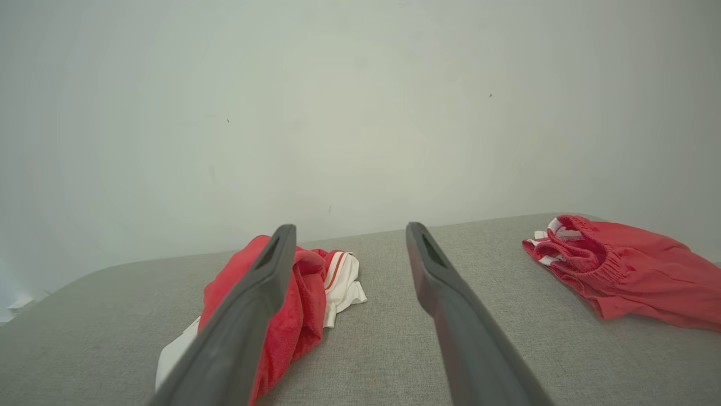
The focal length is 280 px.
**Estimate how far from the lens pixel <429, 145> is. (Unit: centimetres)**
60.5 centimetres.

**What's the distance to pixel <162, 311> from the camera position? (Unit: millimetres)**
Maybe 366 millimetres.

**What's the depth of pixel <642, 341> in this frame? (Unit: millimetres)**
224 millimetres, roughly.

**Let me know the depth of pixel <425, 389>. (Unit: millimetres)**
Pixel <425, 389> sits about 222 millimetres away.

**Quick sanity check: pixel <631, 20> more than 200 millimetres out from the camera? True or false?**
True.

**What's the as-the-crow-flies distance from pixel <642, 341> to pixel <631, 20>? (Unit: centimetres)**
Looks like 62.3 centimetres.

